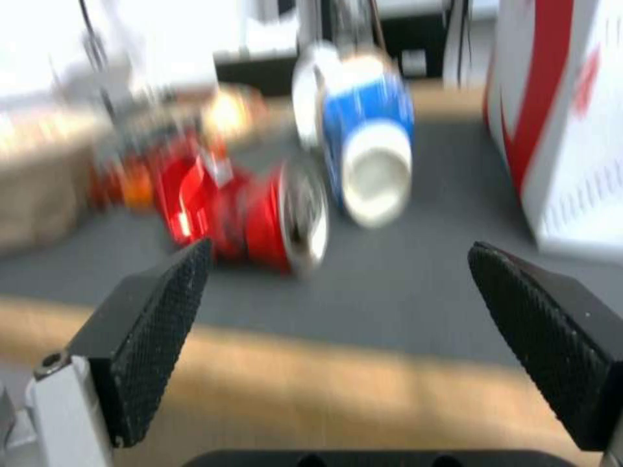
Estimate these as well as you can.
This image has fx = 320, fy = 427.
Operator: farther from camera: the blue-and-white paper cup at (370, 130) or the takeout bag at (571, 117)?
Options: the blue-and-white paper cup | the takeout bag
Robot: the blue-and-white paper cup
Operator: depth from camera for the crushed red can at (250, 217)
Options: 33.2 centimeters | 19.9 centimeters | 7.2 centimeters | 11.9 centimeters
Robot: 19.9 centimeters
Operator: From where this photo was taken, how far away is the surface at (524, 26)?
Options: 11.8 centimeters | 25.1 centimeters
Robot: 25.1 centimeters
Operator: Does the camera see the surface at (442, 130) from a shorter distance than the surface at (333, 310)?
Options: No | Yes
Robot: No
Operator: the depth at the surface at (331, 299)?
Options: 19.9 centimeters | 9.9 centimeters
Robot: 19.9 centimeters
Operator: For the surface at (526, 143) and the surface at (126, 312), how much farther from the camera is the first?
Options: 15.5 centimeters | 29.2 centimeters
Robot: 15.5 centimeters
